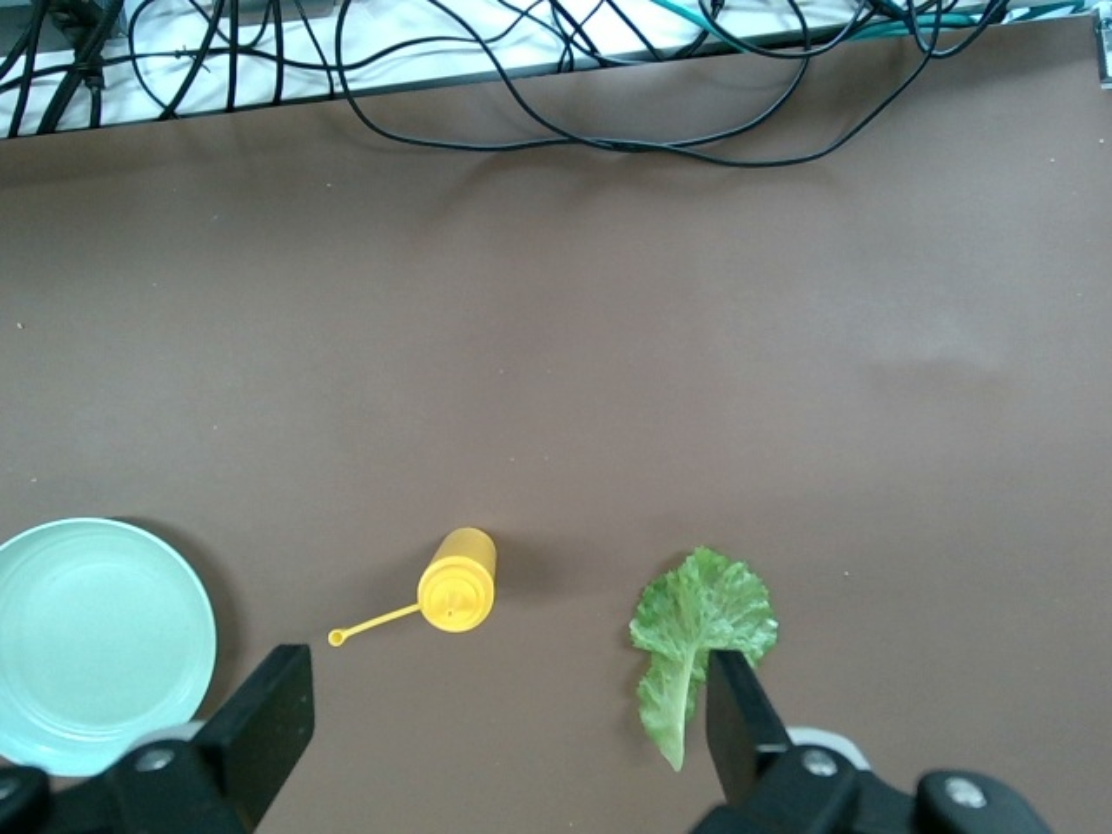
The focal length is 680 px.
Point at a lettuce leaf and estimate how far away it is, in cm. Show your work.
Pixel: (708, 603)
Endpoints: (639, 709), (747, 567)
Span in pixels = √((747 - 639)² + (709 - 567)²) = 178 px
Physical span ≈ 14.8 cm
Depth = focal length × physical span / span in pixels = 680 × 14.8 / 178 = 56.5 cm
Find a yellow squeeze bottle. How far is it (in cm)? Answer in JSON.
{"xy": [457, 581], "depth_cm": 41.3}
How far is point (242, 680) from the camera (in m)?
0.549
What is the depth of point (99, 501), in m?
0.544
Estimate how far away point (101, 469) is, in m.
0.544
